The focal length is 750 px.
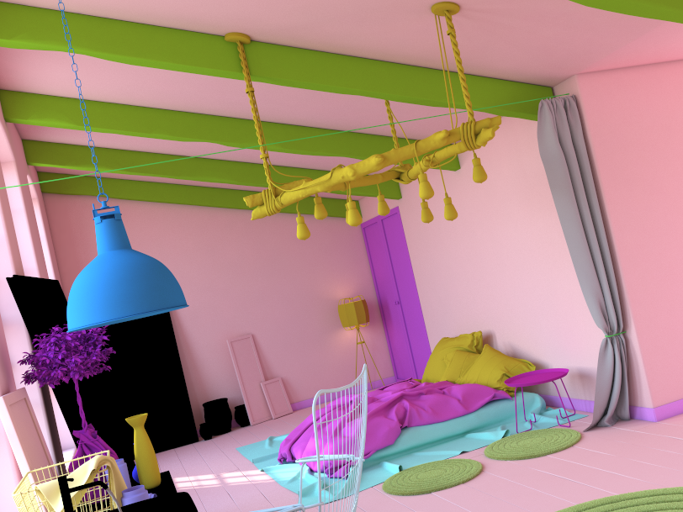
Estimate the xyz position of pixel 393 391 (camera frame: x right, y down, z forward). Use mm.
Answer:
(554, 1449, 7944)

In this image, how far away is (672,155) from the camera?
20.7ft

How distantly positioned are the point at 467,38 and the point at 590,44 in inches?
36.8

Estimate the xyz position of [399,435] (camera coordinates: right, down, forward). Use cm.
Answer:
(54, 167, 688)

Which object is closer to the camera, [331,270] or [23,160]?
[23,160]

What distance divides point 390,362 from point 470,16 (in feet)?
24.3

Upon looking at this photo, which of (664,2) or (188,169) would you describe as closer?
(664,2)

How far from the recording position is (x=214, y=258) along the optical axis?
11131mm

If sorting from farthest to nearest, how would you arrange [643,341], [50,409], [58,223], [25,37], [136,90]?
1. [58,223]
2. [136,90]
3. [643,341]
4. [50,409]
5. [25,37]

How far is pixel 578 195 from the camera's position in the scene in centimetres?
609

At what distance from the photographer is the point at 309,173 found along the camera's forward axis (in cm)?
973

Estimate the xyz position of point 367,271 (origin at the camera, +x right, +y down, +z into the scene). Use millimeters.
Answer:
(408, 240, 11788)

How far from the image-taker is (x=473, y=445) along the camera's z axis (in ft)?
21.7

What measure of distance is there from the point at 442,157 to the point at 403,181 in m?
0.88

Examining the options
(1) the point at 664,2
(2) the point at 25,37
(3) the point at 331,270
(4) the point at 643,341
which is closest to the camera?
(1) the point at 664,2

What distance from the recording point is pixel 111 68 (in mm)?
6411

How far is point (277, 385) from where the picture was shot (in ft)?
36.4

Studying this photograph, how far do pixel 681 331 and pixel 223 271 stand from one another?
681 cm

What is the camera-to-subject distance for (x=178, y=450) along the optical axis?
396 inches

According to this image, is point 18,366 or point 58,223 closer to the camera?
point 18,366

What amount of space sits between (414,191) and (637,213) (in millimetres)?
3851

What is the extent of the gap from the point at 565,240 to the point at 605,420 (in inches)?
63.9

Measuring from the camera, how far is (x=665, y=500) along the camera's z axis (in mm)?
4131
